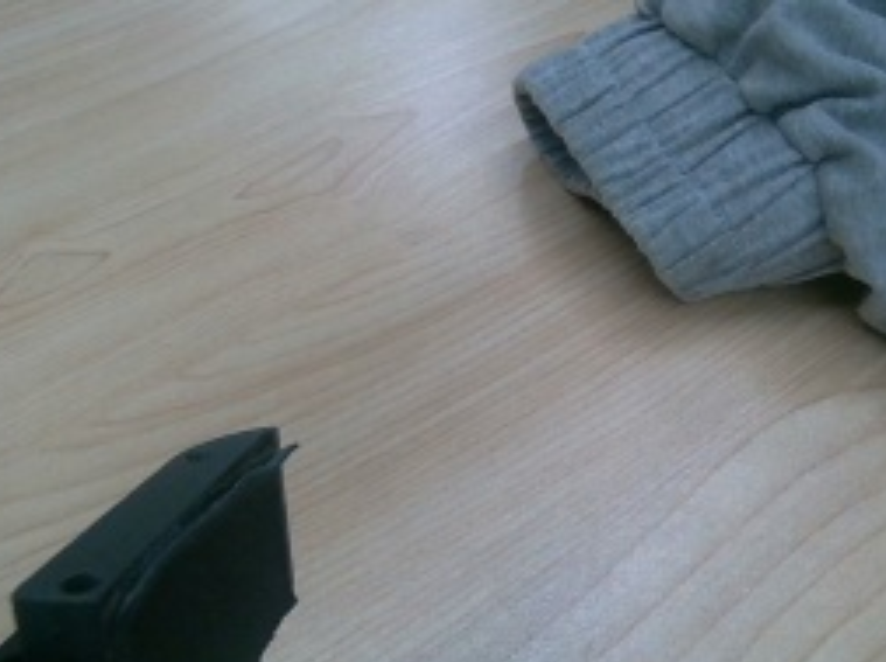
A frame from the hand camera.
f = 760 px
From where the picture was taken, the ribbed cuff near <653, 141> is about 18.9 centimeters away.
End to end, the ribbed cuff near <653, 141> spans about 8.2 centimeters.
